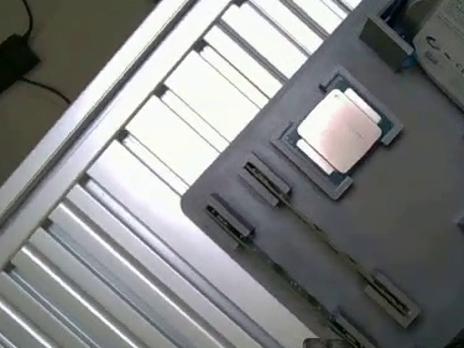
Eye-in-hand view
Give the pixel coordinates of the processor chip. (339, 133)
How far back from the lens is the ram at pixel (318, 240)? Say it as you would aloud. thirteen inches
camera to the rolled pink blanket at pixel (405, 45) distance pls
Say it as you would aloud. not visible
